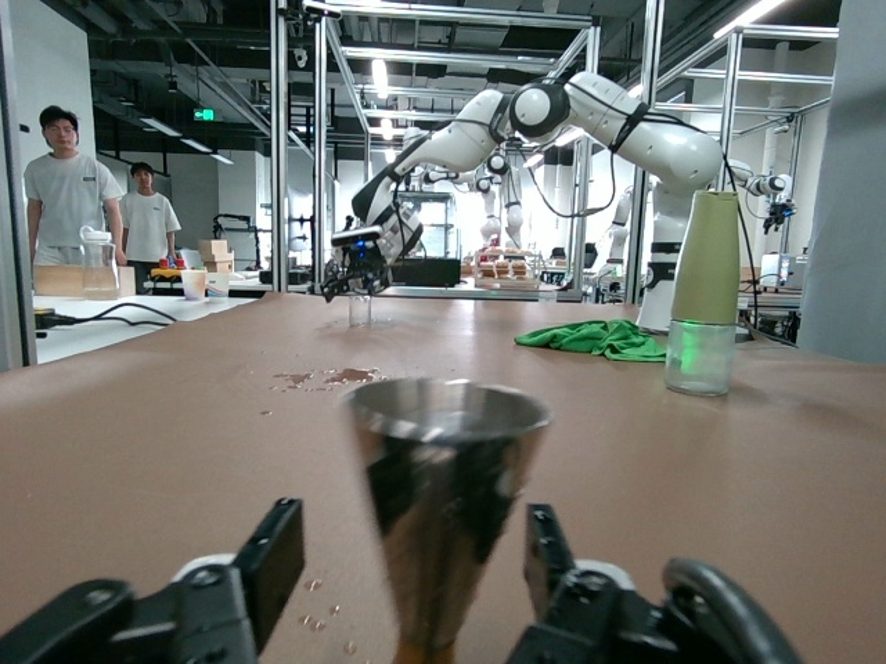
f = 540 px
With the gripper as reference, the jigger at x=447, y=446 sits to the right.
